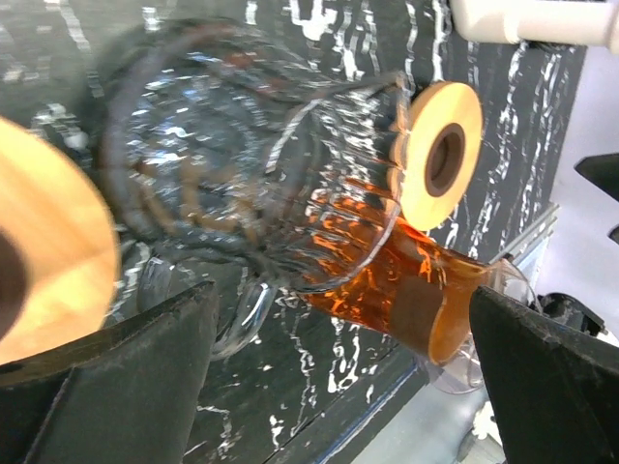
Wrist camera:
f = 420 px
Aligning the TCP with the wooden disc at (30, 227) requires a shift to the left.
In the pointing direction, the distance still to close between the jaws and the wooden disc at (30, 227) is 9 mm.
